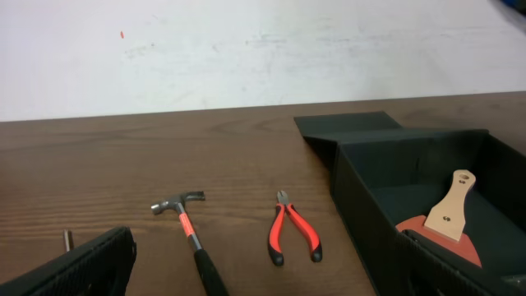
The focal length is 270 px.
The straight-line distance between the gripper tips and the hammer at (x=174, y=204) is 0.271 m.
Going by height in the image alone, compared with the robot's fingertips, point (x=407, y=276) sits lower.
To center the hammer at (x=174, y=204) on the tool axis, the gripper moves 0.115 m left and 0.140 m down.
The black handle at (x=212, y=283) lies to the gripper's left.
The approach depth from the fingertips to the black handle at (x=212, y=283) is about 0.097 m.
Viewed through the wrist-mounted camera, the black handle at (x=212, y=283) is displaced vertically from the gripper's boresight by 0.150 m down.
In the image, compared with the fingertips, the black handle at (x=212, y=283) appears lower.
